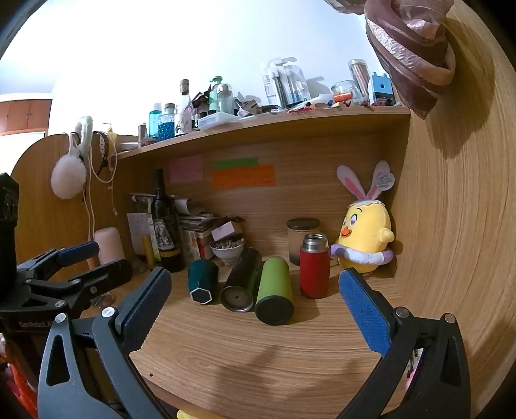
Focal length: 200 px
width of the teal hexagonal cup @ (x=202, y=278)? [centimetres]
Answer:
I'd put it at 6.3 centimetres.
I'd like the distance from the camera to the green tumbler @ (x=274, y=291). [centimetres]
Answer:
Roughly 31.1 centimetres from the viewpoint.
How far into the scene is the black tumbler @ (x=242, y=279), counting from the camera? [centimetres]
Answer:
Approximately 37.0 centimetres.
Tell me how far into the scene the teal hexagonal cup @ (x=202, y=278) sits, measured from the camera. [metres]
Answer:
Somewhere near 0.384 metres.
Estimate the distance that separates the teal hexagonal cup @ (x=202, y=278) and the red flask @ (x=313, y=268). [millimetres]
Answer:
Best guess: 223 millimetres.
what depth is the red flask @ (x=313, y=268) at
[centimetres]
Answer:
Around 35.1 centimetres.
